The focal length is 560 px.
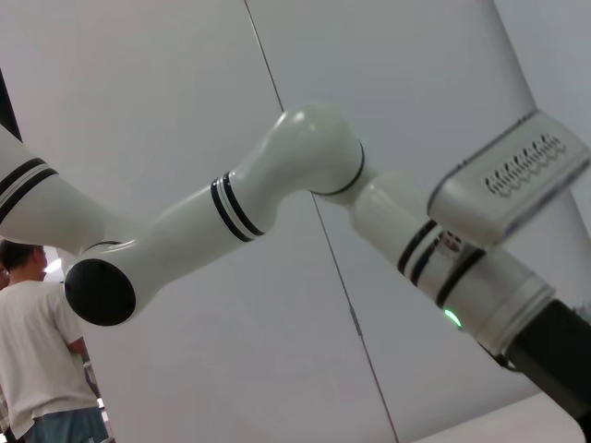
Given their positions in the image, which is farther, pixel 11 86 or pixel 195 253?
pixel 11 86

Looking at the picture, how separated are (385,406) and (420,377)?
70mm

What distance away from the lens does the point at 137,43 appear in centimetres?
88.3

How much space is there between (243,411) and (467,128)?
559 millimetres

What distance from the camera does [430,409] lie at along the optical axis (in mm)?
856

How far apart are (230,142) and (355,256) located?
265 mm

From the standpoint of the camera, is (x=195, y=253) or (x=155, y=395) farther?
(x=155, y=395)

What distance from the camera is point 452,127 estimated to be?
0.884 meters

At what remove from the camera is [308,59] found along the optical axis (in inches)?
34.91

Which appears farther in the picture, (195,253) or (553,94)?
(553,94)

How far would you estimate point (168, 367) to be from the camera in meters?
0.859

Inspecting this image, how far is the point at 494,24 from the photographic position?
894 mm

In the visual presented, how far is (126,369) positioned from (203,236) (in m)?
0.490

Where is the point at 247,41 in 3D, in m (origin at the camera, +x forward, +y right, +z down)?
(0.885, -0.085, -0.286)

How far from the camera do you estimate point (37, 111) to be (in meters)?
0.876

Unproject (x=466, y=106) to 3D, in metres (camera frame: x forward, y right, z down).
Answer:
(0.886, 0.259, -0.184)

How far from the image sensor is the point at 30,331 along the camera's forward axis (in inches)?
98.19
